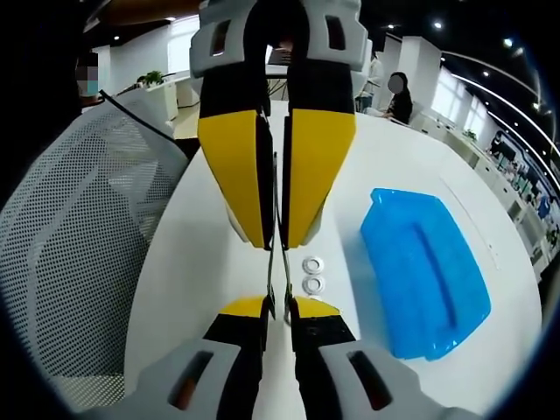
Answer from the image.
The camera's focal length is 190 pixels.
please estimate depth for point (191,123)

244.1 cm, roughly.

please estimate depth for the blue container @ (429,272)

15.9 cm, roughly.

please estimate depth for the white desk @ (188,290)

13.6 cm, roughly.

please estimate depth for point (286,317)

12.8 cm, roughly.

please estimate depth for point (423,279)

15.2 cm, roughly.

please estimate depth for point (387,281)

13.6 cm, roughly.

